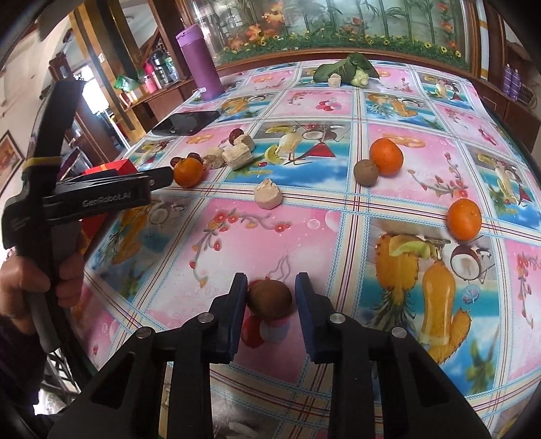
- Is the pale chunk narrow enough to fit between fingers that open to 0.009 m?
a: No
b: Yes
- a: No
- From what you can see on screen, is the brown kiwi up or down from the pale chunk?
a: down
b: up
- a: down
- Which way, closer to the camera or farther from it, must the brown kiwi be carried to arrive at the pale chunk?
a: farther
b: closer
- a: farther
